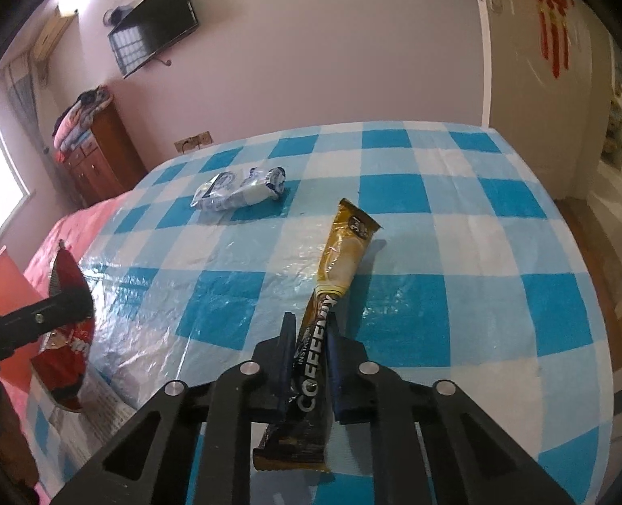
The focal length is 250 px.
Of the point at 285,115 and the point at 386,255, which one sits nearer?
the point at 386,255

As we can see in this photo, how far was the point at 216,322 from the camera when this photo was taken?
14.5 cm

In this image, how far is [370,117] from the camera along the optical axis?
1.137 metres

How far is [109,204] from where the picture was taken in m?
0.674

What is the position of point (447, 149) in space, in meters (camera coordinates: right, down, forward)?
(0.147, -0.113, 0.224)

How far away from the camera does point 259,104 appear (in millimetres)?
1203

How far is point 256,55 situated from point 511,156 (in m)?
1.303

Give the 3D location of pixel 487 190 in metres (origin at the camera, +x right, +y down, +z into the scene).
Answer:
(0.153, -0.055, 0.171)

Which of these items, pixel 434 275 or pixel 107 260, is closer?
pixel 434 275

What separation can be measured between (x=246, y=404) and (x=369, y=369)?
0.130ft

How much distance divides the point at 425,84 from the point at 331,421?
52.43 inches

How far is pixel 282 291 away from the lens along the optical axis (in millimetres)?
152

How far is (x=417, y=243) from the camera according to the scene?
15.3cm

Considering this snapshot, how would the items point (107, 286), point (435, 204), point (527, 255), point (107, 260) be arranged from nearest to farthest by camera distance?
point (527, 255) → point (435, 204) → point (107, 286) → point (107, 260)

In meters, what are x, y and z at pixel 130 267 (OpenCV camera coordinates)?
(-0.188, 0.015, 0.208)

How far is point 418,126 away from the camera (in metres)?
0.272

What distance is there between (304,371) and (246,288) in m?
0.083

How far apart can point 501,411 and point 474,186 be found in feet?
0.580

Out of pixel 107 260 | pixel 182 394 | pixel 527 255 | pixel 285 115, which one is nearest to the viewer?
pixel 182 394

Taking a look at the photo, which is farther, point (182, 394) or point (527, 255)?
point (527, 255)

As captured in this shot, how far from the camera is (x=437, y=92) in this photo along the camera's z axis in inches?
36.27

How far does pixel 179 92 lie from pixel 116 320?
5.329 feet

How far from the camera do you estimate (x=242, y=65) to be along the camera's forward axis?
102.1 centimetres
